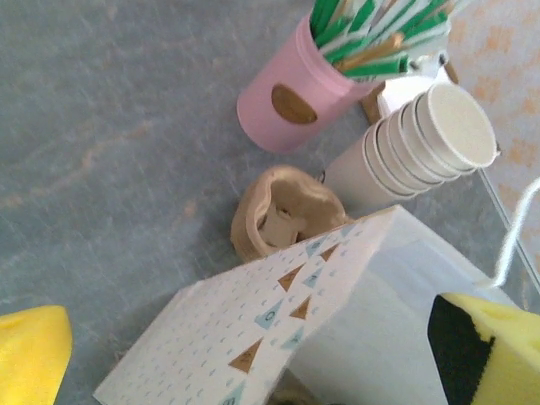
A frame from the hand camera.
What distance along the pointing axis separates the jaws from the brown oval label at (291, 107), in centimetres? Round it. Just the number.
34
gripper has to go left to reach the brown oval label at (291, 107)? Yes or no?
No
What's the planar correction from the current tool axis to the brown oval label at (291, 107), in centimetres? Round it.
5 right and 5 down
